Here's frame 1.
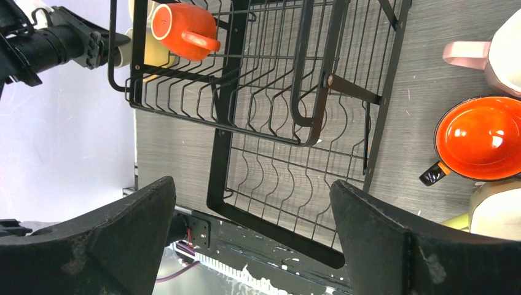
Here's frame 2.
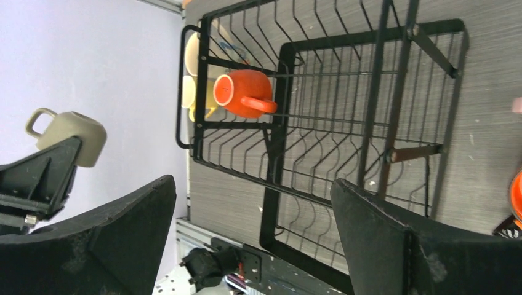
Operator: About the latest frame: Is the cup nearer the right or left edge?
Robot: left
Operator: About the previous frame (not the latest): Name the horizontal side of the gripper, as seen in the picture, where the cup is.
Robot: right
